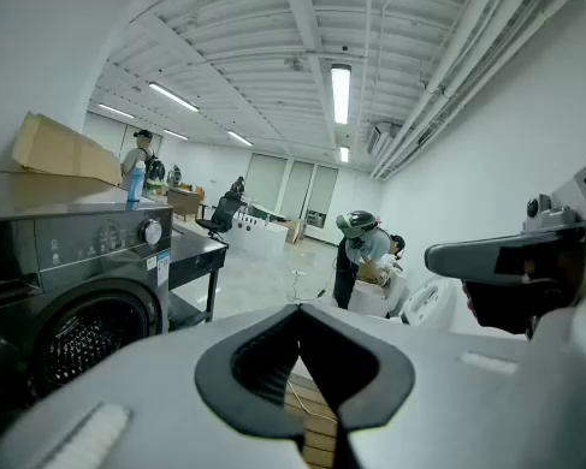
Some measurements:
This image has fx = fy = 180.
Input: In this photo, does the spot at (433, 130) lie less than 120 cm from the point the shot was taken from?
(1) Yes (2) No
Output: 2
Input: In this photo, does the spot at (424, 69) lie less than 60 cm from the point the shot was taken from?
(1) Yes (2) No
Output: 2
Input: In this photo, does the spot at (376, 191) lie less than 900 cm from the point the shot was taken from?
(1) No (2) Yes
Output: 2
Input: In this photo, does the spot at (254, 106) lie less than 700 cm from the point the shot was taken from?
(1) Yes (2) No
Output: 1
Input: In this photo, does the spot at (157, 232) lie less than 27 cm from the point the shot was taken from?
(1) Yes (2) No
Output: 2
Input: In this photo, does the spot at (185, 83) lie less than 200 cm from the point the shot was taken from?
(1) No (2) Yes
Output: 1
